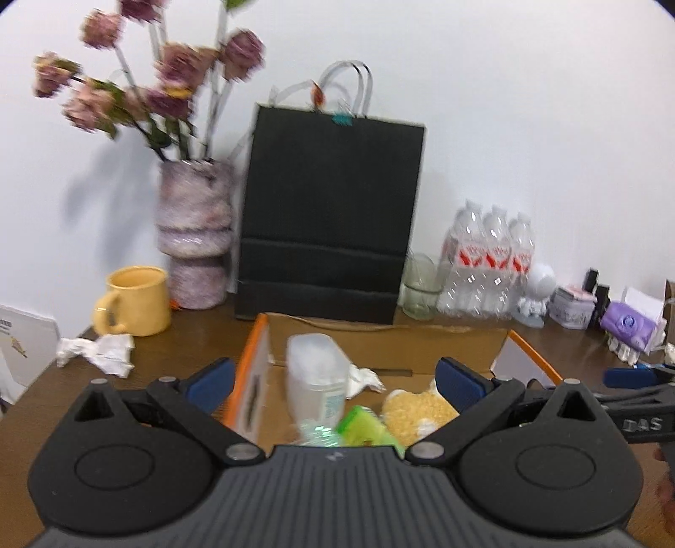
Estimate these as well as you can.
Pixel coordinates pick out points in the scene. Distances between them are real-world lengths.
distance the spot at pixel [75, 175] to the spot at pixel [406, 68]: 717 mm
distance from camera to the spot at pixel [75, 175]: 483 mm
distance from camera to the spot at pixel [588, 349]: 505 mm
distant one of the spot at pixel [486, 370], the spot at pixel [270, 407]: the spot at pixel [486, 370]
